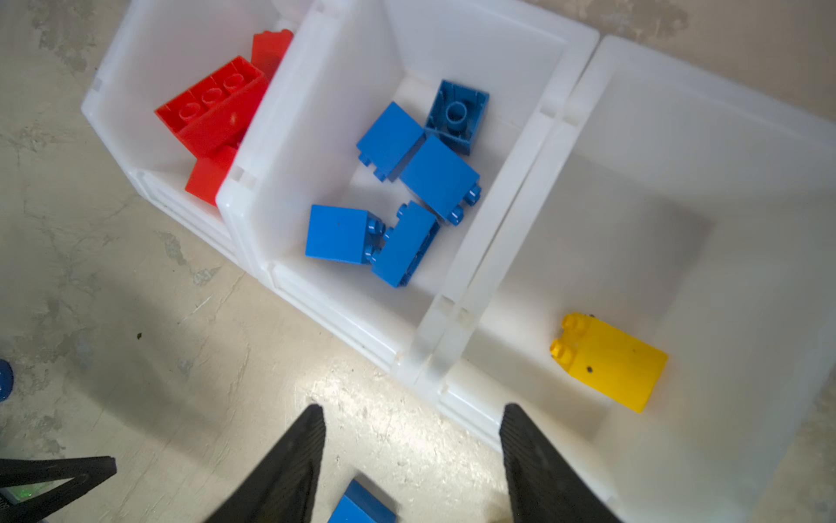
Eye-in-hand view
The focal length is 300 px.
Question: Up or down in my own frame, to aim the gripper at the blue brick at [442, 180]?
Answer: up

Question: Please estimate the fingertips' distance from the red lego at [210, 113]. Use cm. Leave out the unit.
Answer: 19.6

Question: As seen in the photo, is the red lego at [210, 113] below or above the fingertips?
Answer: above

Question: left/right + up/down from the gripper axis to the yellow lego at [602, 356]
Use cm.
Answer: 10.0 to the right; 2.5 down

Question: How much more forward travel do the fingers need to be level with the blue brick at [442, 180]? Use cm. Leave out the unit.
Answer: 11.4

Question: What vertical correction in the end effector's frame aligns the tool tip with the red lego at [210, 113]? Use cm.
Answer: 8.0 up

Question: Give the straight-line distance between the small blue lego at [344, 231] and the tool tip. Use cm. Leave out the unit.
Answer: 11.9

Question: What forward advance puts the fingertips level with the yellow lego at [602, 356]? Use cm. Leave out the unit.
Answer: 5.3

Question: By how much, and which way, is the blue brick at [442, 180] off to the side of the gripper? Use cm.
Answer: 2.0 to the right

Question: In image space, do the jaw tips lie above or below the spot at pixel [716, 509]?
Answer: above

